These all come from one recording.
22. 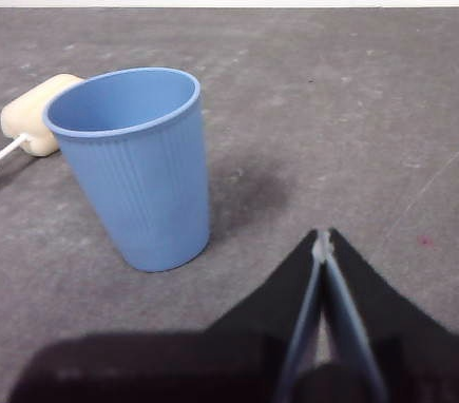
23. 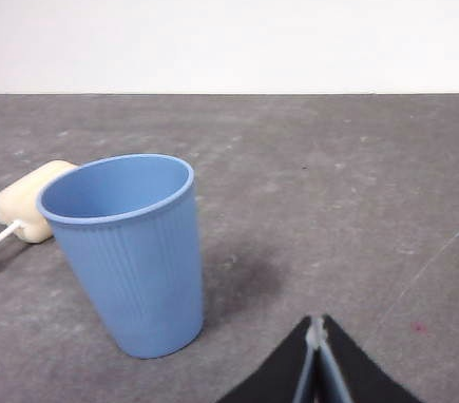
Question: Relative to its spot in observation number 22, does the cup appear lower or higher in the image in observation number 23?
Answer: lower

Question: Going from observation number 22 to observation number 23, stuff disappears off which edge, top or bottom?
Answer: bottom

